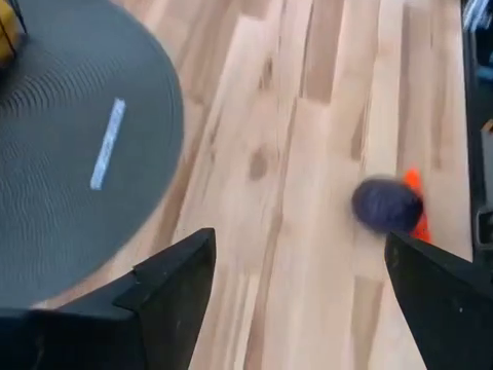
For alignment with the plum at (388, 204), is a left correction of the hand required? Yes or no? No.
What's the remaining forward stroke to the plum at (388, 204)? 0.183 metres.
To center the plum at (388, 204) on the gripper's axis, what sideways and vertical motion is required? 0.090 metres right, then 0.061 metres down.
